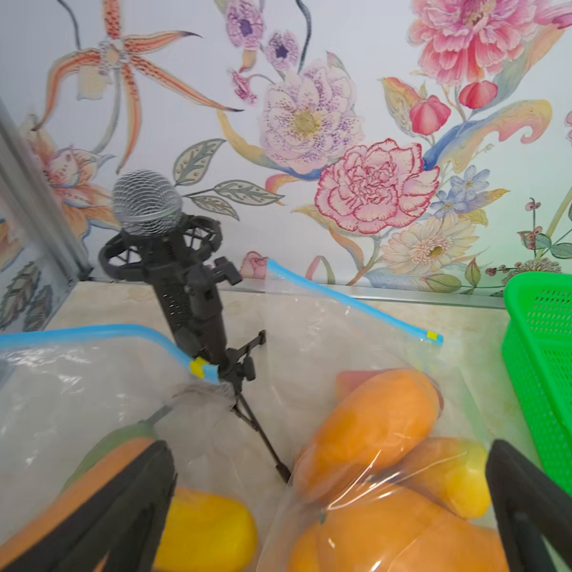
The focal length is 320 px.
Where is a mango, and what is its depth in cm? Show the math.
Pixel: (384, 418)
Edge pixels: (338, 405), (387, 466)
Apparent size = √((387 - 338)² + (466 - 405)²) = 78 px
Actual size ≈ 6.0 cm
Depth = focal length × actual size / apparent size = 320 × 6.0 / 78 = 24.6 cm
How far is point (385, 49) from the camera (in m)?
0.32
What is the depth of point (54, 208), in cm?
44.0
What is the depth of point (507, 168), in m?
0.40
